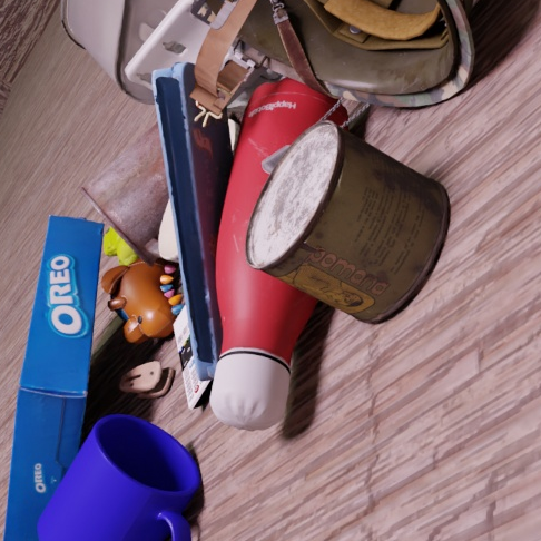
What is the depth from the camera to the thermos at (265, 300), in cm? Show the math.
Edges: (296, 80), (238, 430)
Real span across the line of sight ≈ 22.2 cm
Apparent span = √((296 - 238)² + (430 - 80)²) = 355 px
Focal length ≈ 1020 px
Distance = focal length × real span / apparent span = 1020 × 22.2 / 355 = 63.8 cm
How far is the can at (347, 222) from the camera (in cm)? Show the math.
Edges: (267, 181), (435, 266)
Real span across the line of sight ≈ 10.3 cm
Apparent span = √((435 - 267)² + (266 - 181)²) = 188 px
Distance = focal length × real span / apparent span = 1020 × 10.3 / 188 = 55.9 cm
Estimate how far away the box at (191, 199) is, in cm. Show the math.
Edges: (169, 68), (212, 374)
Real span across the line of sight ≈ 20.2 cm
Apparent span = √((212 - 169)² + (374 - 68)²) = 309 px
Distance = focal length × real span / apparent span = 1020 × 20.2 / 309 = 66.7 cm
